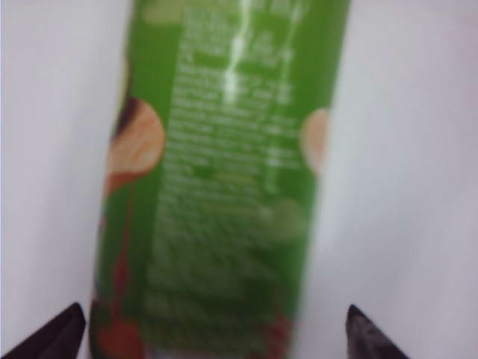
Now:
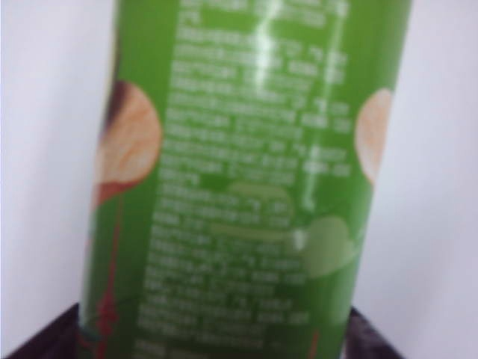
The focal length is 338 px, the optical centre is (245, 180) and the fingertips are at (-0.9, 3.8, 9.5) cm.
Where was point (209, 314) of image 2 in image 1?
[200, 271]
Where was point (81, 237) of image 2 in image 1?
[93, 220]
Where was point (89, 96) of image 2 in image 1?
[100, 105]
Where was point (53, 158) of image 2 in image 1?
[68, 158]
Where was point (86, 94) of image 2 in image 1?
[97, 104]
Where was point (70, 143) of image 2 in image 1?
[83, 145]
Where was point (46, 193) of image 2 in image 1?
[62, 186]
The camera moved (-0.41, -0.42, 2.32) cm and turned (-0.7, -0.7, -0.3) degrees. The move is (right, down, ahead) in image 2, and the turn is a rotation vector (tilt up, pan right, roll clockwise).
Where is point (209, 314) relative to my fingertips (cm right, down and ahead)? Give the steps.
In image 1: (200, 271)
Lens distortion: small
Without the rotation = (200, 271) rotated by (0.7, 0.7, 0.3) degrees = (204, 266)
Disparity in y = 266 - 314 = -48 px
Pixels from centre = 266 - 180 = 86 px
Depth = (focal length × move down - pixels from centre × move ahead) / disparity = (338 × (-0.42) - 86 × 2.32) / (-48) = (-141.96 - 199.52) / (-48) = -341.48 / (-48) = 7.1 cm
Right of the camera = (x - centre x) × depth / focal length = (209 - 245) × 7.1 / 338 = -0.8 cm
Down from the camera = (y - centre y) × depth / focal length = (314 - 180) × 7.1 / 338 = 2.8 cm
Offset = (right, down, depth) - fingertips = (-0.8, 2.8, 7.1) - (-0.9, 3.8, 9.5) = (0.1, -1.0, -2.4) cm
Would closing now pinch that exact spot? no
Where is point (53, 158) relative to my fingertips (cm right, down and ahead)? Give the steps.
In image 1: (68, 158)
Lens distortion: small
Without the rotation = (68, 158) rotated by (0.7, 0.7, 0.3) degrees = (73, 153)
Disparity in x = 73 - 53 = 20 px
Pixels from centre = 73 - 245 = -172 px
Depth = (focal length × move right - pixels from centre × move ahead) / disparity = (338 × (-0.41) - (-172) × 2.32) / 20 = (-138.58 - (-399.04)) / 20 = 260.46 / 20 = 13.0 cm
Right of the camera = (x - centre x) × depth / focal length = (53 - 245) × 13.0 / 338 = -7.4 cm
Down from the camera = (y - centre y) × depth / focal length = (158 - 180) × 13.0 / 338 = -0.8 cm
Offset = (right, down, depth) - fingertips = (-7.4, -0.8, 13.0) - (-0.9, 3.8, 9.5) = (-6.5, -4.6, 3.5) cm
Would closing now pinch that exact spot? no
